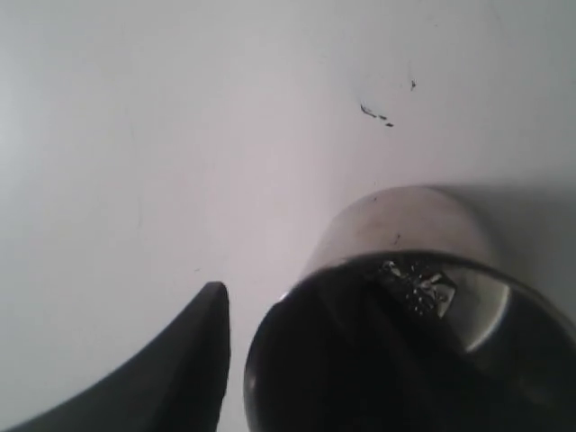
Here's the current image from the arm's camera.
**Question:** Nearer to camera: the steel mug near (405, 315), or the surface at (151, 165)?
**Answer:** steel mug near (405, 315)

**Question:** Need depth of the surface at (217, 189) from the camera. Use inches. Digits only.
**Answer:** 7.5

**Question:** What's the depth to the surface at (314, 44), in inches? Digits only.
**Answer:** 6.7

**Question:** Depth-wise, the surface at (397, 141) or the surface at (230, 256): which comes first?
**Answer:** surface at (397, 141)

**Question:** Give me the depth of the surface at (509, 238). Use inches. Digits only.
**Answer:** 6.5

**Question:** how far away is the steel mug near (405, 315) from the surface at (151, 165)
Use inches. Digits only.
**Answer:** 5.4

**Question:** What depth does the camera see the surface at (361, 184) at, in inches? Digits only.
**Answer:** 6.9

